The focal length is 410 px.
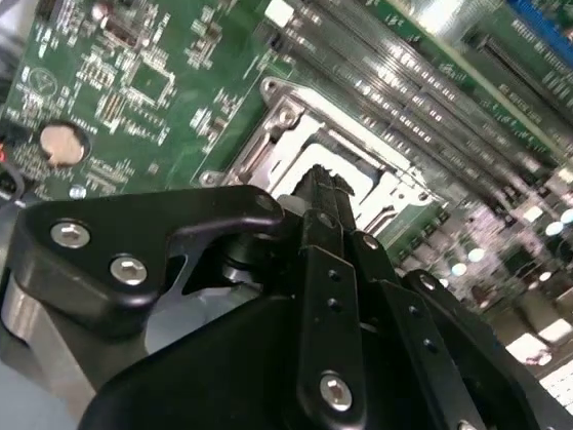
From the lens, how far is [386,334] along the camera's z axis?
88 millimetres

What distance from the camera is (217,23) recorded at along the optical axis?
0.17 metres

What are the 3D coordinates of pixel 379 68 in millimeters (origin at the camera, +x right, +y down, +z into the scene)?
(40, -63, 173)

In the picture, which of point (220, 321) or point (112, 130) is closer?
point (220, 321)

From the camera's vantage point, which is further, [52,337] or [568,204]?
[568,204]

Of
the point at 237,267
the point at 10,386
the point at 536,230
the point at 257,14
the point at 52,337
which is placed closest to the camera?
the point at 52,337

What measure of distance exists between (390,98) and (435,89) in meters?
0.02

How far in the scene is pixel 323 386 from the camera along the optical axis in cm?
6.2

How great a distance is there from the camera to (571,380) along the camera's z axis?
0.691 feet

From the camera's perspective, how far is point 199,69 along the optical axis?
0.584 feet

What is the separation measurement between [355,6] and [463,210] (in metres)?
0.12

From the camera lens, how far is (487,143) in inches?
7.47

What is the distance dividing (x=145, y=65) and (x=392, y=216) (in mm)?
137

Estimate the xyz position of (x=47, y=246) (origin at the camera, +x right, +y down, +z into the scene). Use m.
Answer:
(-0.039, 0.005, 0.066)

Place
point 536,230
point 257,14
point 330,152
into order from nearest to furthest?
point 257,14 < point 330,152 < point 536,230

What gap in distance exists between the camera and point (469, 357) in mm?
96

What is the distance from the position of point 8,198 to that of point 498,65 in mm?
238

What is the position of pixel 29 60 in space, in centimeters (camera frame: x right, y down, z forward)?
(-11.2, -6.8, 17.8)

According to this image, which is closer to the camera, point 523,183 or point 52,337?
point 52,337

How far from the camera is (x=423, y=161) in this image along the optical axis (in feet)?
0.64

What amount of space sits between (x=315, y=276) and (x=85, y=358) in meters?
0.05

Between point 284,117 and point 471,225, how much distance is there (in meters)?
0.12

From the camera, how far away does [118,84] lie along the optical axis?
0.18m
